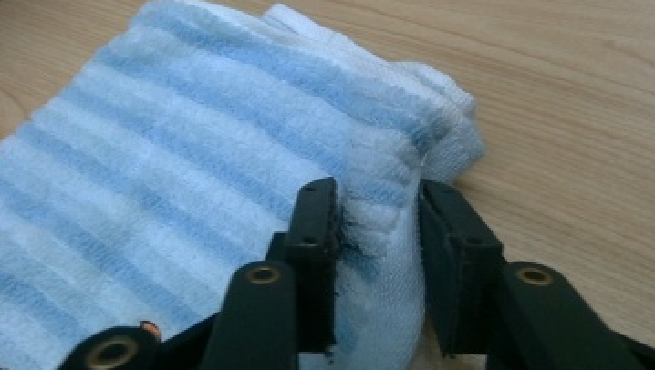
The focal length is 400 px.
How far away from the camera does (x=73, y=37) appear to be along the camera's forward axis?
0.610 feet

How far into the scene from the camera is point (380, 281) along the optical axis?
79 millimetres

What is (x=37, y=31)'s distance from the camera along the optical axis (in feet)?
0.633

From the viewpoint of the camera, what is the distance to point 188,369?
61 mm

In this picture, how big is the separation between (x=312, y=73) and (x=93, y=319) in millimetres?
74

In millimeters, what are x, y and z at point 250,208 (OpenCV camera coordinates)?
(-17, 5, 90)

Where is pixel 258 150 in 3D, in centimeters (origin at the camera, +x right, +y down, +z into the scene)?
(-1.7, -0.8, 9.7)

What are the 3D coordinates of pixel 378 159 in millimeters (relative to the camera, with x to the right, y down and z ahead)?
(11, -6, 86)

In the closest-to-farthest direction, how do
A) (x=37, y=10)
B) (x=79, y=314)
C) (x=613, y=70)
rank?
(x=79, y=314) < (x=613, y=70) < (x=37, y=10)

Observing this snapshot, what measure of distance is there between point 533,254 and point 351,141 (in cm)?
5.9

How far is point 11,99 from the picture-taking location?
171 millimetres

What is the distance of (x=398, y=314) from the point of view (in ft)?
0.252

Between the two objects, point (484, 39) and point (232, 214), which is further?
point (484, 39)

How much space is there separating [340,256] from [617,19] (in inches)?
5.41

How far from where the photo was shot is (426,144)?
0.292ft

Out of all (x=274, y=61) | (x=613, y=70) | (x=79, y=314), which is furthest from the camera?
(x=613, y=70)

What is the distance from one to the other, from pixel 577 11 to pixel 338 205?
0.126 m

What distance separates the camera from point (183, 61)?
0.134 metres

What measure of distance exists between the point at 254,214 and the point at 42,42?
16.8 cm

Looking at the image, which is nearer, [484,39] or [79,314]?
[79,314]

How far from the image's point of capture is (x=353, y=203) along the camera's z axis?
0.087 meters

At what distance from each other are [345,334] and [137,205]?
0.071 m

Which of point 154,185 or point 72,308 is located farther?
point 154,185
